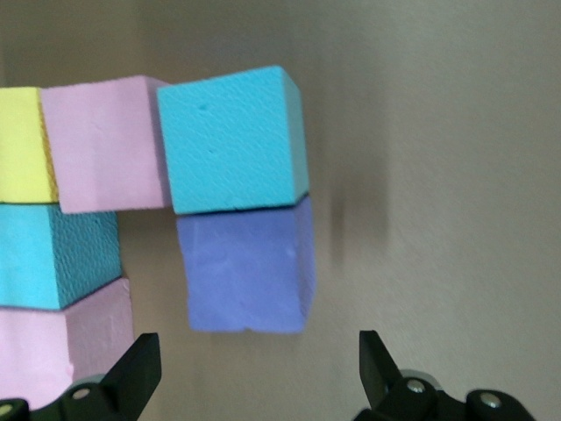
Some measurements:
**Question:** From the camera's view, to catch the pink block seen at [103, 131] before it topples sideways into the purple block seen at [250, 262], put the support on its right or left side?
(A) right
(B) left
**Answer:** (A) right

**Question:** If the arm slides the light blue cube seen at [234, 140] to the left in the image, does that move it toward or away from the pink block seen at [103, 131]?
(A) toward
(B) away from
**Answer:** (A) toward

